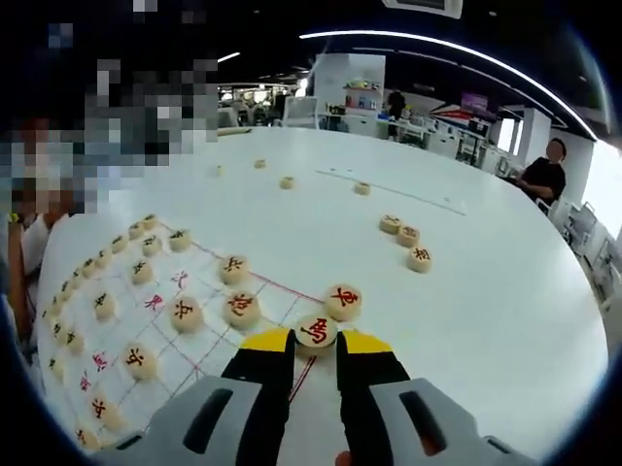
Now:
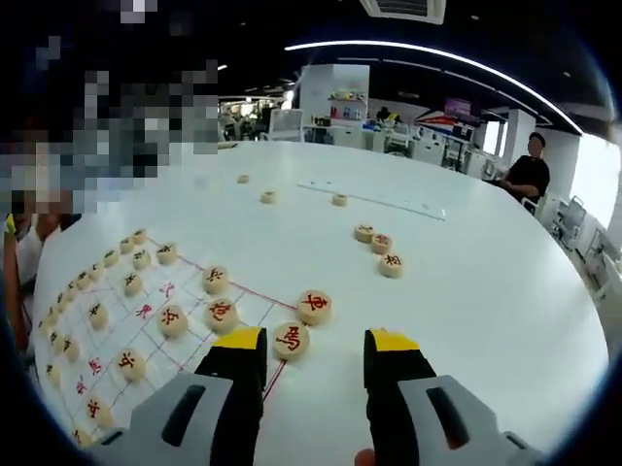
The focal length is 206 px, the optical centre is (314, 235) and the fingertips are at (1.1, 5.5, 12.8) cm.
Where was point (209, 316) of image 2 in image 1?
[228, 311]
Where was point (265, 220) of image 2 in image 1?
[286, 207]
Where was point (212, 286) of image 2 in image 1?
[230, 277]
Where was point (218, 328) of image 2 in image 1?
[237, 323]
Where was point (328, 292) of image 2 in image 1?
[357, 286]
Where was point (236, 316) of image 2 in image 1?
[258, 311]
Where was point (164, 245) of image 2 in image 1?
[177, 230]
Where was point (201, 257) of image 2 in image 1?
[217, 245]
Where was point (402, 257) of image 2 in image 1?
[430, 251]
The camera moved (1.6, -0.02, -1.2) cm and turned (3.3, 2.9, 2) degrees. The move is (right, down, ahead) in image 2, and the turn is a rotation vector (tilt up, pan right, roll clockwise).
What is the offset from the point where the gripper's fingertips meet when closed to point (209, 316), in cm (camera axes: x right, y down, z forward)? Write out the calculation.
In image 1: (228, 311)
Lens distortion: too large to triangulate
Depth by eye: about 13.5 cm
Right of the camera: about -8.1 cm
Down from the camera: about 6.3 cm
From the fingertips = (right, down, depth) - fingertips = (-8.1, 6.3, 13.5) - (1.1, 5.5, 12.8) = (-9.2, 0.8, 0.7) cm
Between the fingers? no
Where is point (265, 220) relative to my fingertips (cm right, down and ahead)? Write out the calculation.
In image 1: (286, 207)
Lens distortion: small
With the camera's turn undone = (286, 207) rotated by (-3.3, -2.9, -2) degrees = (275, 220)
Disparity in x = 275 - 265 = 10 px
Pixels from centre = 275 - 314 = -39 px
Depth = (focal length * move right - pixels from centre * move ahead) / disparity = (206 * 1.6 - (-39) * (-1.2)) / 10 = (329.6 - 46.8) / 10 = 282.8 / 10 = 28.3 cm
Right of the camera = (x - centre x) * depth / focal length = (265 - 314) * 28.3 / 206 = -6.7 cm
Down from the camera = (y - centre y) * depth / focal length = (220 - 235) * 28.3 / 206 = -2.1 cm
From the fingertips = (right, down, depth) - fingertips = (-6.7, -2.1, 28.3) - (1.1, 5.5, 12.8) = (-7.8, -7.6, 15.5) cm
Between the fingers? no
